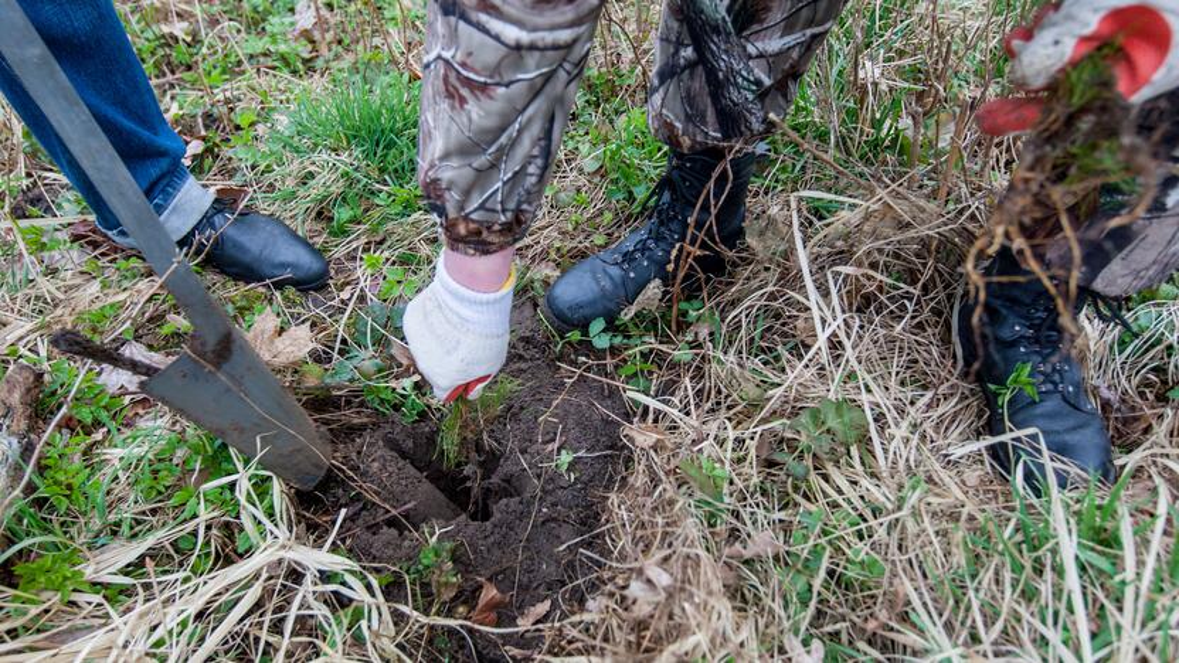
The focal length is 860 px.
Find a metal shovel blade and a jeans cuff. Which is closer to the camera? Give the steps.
Metal shovel blade: at (245, 410), depth ≈ 73.8 cm
Jeans cuff: at (173, 207), depth ≈ 103.6 cm
Compare the depths: 73.8 < 103.6
Closer to the camera: metal shovel blade
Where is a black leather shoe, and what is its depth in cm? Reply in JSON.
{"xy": [1045, 367], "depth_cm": 82.6}
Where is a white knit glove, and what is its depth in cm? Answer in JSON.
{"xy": [458, 335], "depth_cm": 72.6}
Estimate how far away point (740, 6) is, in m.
0.796
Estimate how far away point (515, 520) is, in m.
0.805
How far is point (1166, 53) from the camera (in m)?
0.542
